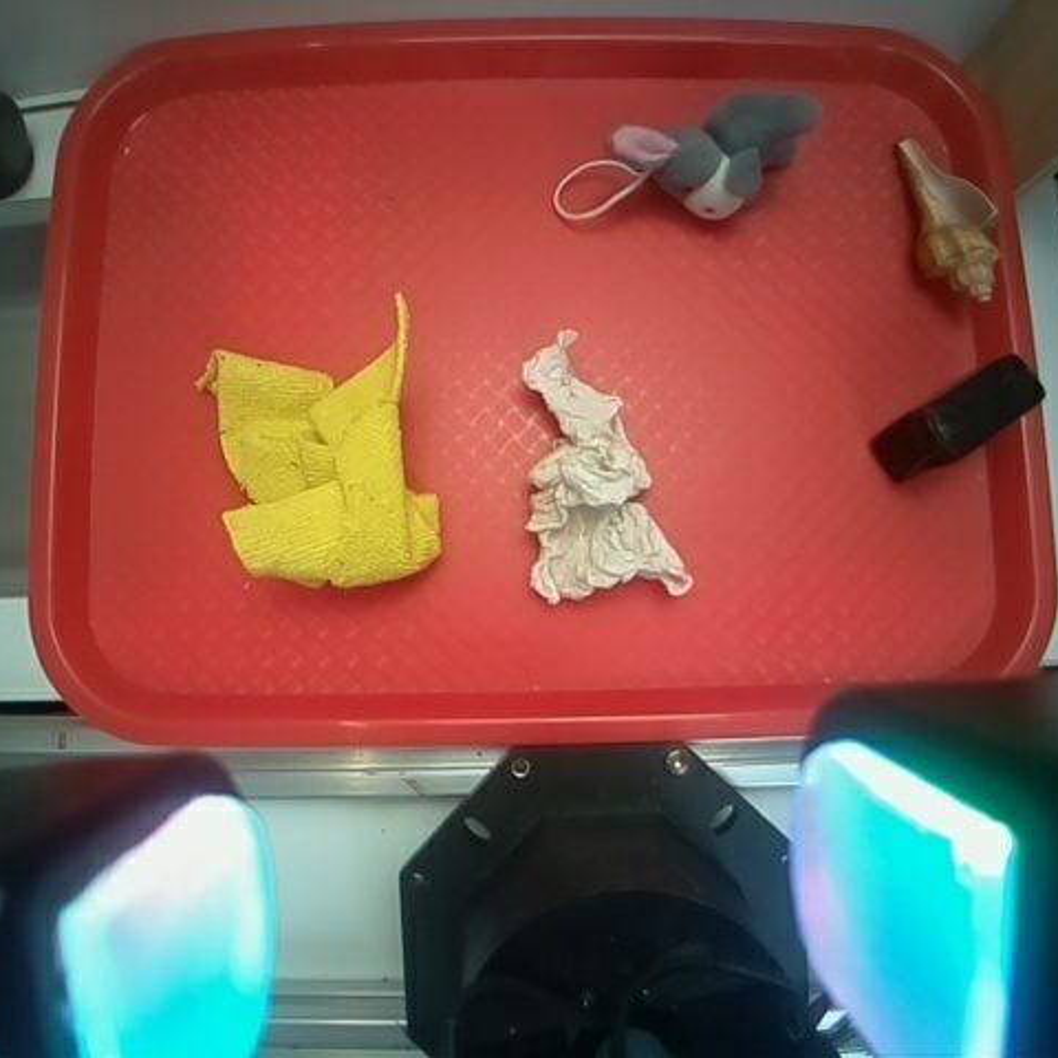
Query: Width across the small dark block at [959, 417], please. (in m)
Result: 0.024 metres
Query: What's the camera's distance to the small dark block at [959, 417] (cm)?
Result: 26.0 centimetres
